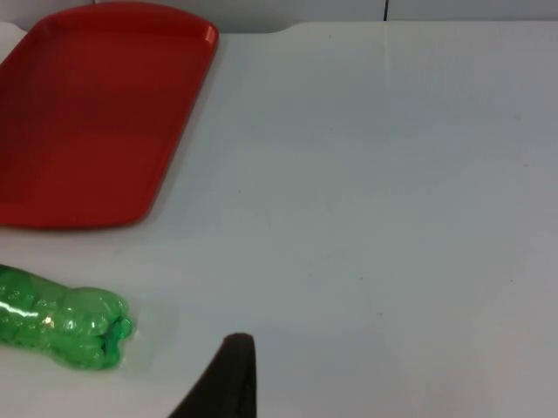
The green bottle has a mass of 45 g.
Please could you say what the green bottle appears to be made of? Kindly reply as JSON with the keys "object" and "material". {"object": "green bottle", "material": "plastic"}
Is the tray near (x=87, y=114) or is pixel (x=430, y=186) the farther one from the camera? The tray near (x=87, y=114)
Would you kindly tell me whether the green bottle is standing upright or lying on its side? Lying on its side
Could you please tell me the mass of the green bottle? 45 g
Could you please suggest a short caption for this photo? Objects on a pale tabletop
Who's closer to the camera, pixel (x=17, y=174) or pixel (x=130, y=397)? Pixel (x=130, y=397)
